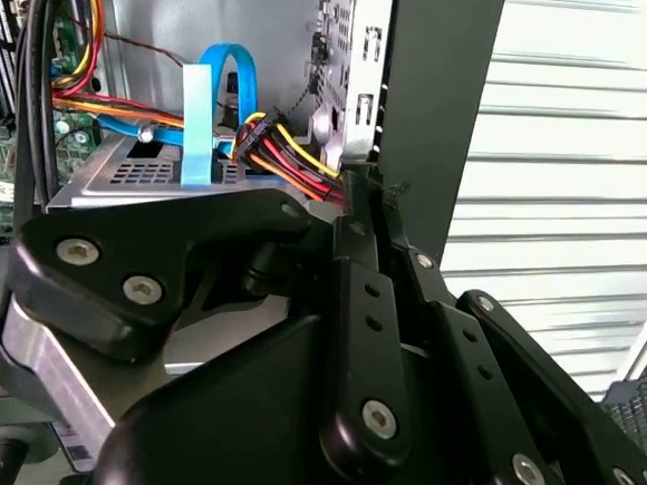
### Going by depth from the camera, is pixel (x=499, y=268) the nearer one relative to pixel (x=13, y=264)?
No

### Going by depth from the camera, is pixel (x=477, y=15) the nearer one relative to pixel (x=331, y=409)?
No

### Going by depth from the camera, is pixel (x=31, y=244) the nearer one relative to pixel (x=477, y=99)?
Yes

